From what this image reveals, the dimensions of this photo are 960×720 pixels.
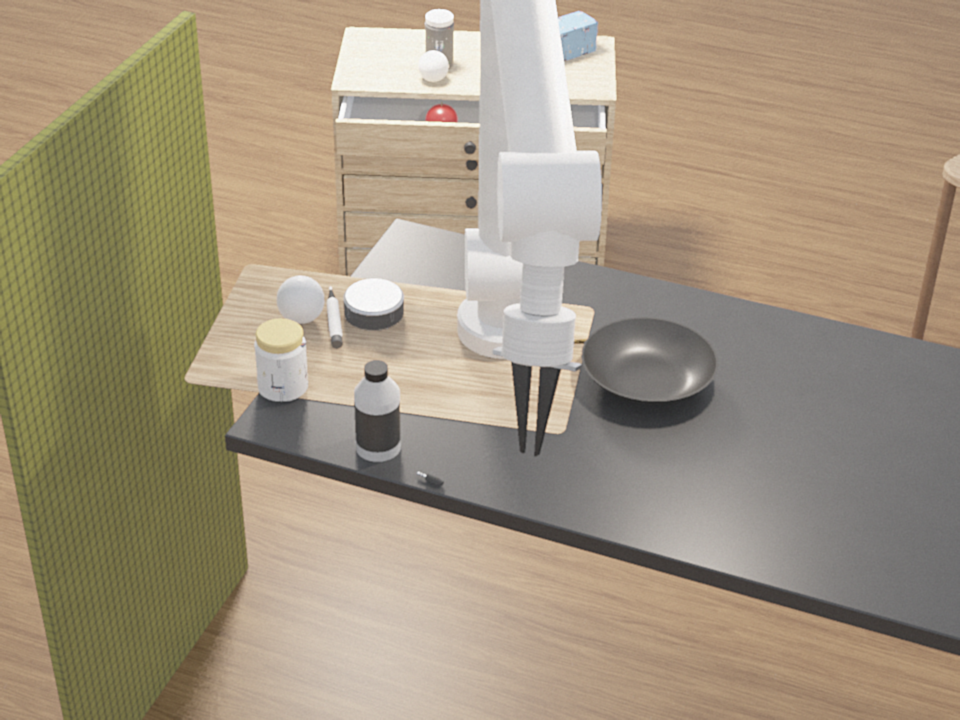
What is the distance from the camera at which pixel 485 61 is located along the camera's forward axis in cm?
213.1

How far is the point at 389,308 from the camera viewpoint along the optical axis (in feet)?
7.726

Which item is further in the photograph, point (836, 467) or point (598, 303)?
point (598, 303)

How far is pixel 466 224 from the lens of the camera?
386.4cm

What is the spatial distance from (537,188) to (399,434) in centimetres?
47.3

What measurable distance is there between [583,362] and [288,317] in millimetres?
419

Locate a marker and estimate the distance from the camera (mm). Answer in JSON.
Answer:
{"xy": [334, 321], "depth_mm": 2360}

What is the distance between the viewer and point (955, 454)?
2183mm

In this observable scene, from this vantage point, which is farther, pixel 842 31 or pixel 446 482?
pixel 842 31

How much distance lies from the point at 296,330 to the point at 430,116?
1563mm

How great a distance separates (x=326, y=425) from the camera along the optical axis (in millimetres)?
2210

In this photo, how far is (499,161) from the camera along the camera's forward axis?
1.857m

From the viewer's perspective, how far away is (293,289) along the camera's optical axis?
92.10 inches

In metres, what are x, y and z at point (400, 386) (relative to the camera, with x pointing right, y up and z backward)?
(-0.107, -0.036, -2.274)

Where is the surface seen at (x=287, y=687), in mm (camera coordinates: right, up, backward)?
(-342, -582, -3011)

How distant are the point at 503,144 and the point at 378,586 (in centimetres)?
127.5

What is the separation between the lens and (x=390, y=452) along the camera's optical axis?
7.063 ft

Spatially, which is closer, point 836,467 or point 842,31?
point 836,467

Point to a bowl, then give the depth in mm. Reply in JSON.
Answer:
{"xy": [649, 360], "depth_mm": 2323}
